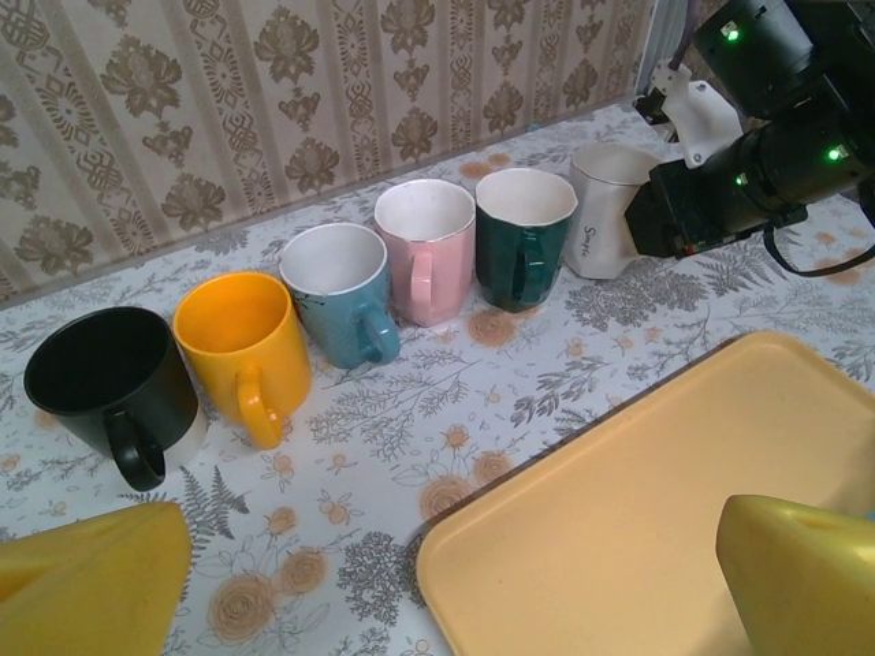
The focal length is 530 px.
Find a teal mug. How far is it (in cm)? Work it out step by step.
Location: (527, 205)
Opposite edges: (527, 168), (527, 309)
Apparent size = 309 - 168 = 141 px
True size: about 12.4 cm
Distance = focal length * true size / apparent size = 530 * 12.4 / 141 = 46.6 cm
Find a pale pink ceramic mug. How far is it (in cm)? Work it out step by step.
Location: (424, 217)
Opposite edges: (388, 252), (473, 252)
Apparent size = 473 - 388 = 85 px
True size: about 6.9 cm
Distance = focal length * true size / apparent size = 530 * 6.9 / 85 = 43.0 cm
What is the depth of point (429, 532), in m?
0.35
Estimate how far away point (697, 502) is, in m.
0.37
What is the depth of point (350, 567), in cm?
34.7
